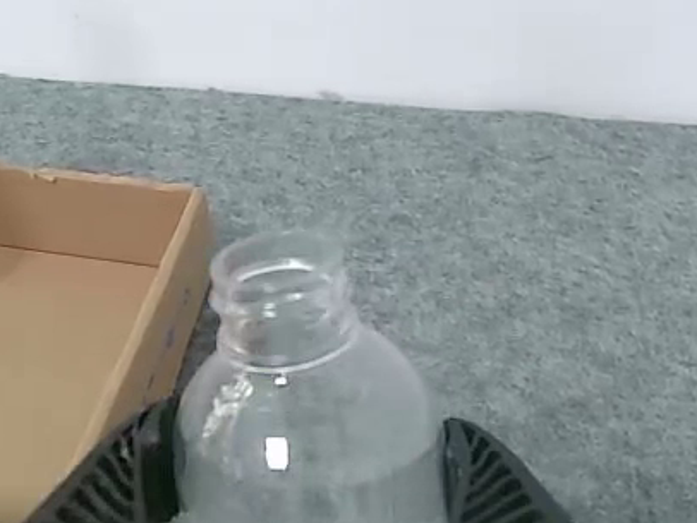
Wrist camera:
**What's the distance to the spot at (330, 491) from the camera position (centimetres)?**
12.2 cm.

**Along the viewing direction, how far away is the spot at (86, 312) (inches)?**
12.8 in.

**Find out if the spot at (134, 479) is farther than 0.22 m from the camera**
No.

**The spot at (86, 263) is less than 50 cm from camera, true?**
Yes.

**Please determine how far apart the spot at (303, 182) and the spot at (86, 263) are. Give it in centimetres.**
10.8 cm.

